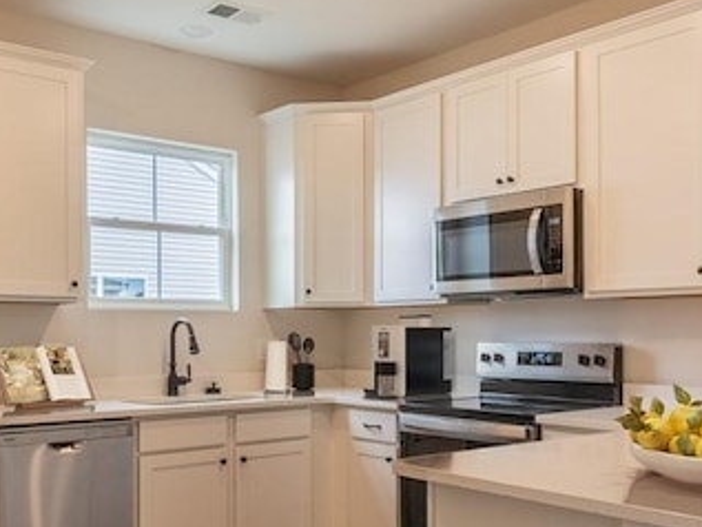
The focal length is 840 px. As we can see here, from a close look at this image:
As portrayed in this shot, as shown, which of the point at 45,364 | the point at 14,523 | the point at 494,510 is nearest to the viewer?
the point at 494,510

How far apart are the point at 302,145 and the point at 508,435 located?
2.00m

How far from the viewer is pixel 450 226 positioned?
394 cm

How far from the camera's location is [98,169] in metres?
4.18

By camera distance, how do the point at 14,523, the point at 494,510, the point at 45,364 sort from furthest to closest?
1. the point at 45,364
2. the point at 14,523
3. the point at 494,510

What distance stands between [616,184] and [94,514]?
8.11ft

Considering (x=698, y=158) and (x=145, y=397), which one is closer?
(x=698, y=158)

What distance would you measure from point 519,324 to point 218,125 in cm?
194

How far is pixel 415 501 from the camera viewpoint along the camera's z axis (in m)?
3.66

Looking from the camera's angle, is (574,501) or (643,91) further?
(643,91)

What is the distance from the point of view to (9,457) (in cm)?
308

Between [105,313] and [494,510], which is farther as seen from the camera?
[105,313]

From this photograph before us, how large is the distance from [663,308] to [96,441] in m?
2.40

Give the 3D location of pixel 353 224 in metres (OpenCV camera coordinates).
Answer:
(0.01, -0.20, 4.46)

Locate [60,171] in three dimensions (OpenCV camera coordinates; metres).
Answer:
(-1.28, -0.40, 3.66)

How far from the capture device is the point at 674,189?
3.19 metres

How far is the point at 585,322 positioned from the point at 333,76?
2146 millimetres

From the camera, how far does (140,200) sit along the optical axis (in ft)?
14.2

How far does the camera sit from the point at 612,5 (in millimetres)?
3825

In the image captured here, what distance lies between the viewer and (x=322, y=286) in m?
4.47

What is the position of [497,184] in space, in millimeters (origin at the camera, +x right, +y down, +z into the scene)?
(647, -345, 3794)

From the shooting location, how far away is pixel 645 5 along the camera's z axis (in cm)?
370

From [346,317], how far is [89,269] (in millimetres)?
1576
